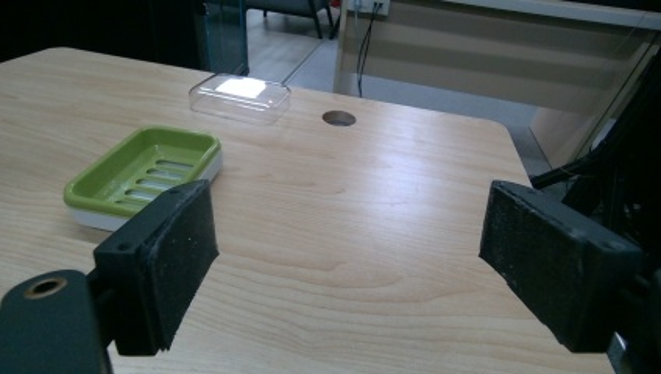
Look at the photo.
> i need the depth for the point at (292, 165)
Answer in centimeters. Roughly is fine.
39cm
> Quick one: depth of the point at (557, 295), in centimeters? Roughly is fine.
7cm
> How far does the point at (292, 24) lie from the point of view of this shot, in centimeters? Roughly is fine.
329cm
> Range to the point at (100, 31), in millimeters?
1122mm
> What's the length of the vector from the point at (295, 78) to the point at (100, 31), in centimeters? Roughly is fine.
120cm
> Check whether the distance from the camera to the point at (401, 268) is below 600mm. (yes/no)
yes
